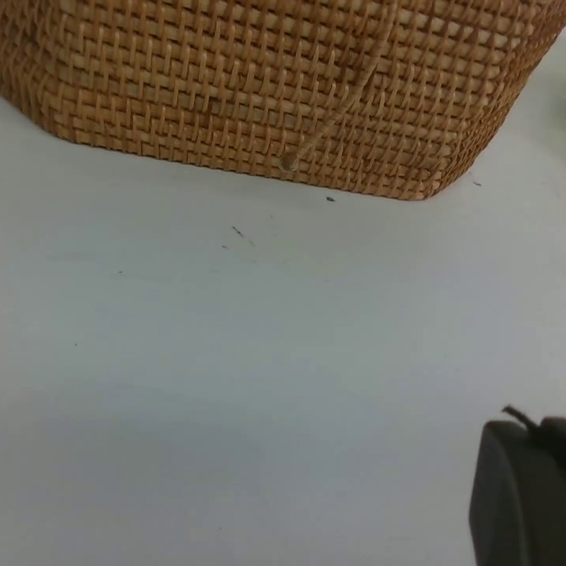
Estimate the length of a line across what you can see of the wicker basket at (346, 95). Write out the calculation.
Actual span ~ 22.7 cm
Edges: (8, 99), (515, 99)
Span in pixels = 515 - 8 = 507 px
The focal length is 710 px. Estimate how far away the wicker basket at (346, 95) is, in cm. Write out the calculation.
Depth = focal length * actual span / span in pixels = 710 * 22.7 / 507 = 31.8 cm
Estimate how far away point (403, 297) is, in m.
0.322
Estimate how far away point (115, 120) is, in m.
0.308
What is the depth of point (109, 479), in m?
0.211
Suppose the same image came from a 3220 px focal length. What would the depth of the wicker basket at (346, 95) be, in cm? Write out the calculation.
Depth = focal length * actual span / span in pixels = 3220 * 22.7 / 507 = 144.2 cm
